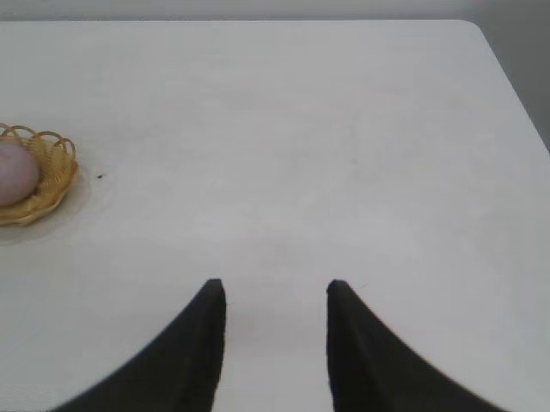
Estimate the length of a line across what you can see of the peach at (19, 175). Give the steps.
Actual size ≈ 4.9 cm
Edge pixels: (19, 144), (19, 200)
Size in the image = 200 - 144 = 56 px
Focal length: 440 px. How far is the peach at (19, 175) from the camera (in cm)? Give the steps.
Distance from the camera = focal length · actual size / size in the image = 440 · 4.9 / 56 = 38.5 cm
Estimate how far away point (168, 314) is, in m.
0.327
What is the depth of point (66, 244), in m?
0.365
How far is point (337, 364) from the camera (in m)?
0.105
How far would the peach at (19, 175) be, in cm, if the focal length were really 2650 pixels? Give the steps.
Distance from the camera = focal length · actual size / size in the image = 2650 · 4.9 / 56 = 231.9 cm
